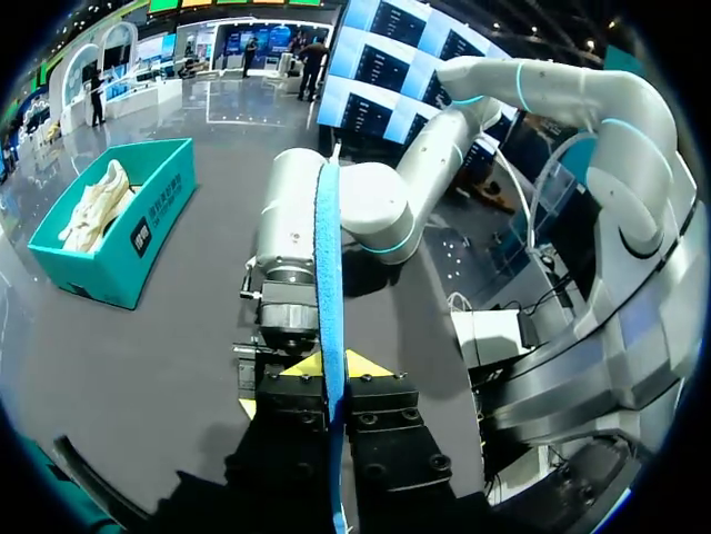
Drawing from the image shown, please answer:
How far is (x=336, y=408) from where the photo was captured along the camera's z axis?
8.9cm

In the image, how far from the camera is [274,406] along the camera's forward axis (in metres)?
0.077

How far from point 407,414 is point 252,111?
4312 millimetres

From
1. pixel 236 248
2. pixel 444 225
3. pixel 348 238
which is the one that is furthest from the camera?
pixel 444 225

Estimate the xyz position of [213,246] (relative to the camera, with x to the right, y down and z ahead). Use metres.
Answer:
(-0.260, -0.037, 0.411)

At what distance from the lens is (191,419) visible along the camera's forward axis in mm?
219

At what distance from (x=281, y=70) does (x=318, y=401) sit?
22.806 ft

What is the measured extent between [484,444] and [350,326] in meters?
0.663

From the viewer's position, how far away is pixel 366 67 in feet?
4.498

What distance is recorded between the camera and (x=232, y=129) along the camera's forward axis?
99.25 inches

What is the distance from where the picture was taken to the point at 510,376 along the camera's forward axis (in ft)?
1.934

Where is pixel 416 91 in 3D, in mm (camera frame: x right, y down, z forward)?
(592, -1462, 1527)

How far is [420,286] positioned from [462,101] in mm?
407

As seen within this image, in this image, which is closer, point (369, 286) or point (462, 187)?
point (369, 286)

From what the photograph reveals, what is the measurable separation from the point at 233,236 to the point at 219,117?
3666 mm

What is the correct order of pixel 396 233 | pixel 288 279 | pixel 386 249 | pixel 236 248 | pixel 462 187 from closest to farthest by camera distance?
1. pixel 288 279
2. pixel 396 233
3. pixel 386 249
4. pixel 236 248
5. pixel 462 187

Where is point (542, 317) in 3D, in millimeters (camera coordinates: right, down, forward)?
(883, 236, 760)

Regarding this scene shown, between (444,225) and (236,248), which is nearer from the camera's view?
(236,248)

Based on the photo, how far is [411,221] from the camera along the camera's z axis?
319mm

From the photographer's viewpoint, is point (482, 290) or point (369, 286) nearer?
point (369, 286)

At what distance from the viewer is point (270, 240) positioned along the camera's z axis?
27.2cm

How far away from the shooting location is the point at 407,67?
135.0 cm

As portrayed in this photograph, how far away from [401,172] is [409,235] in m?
0.109
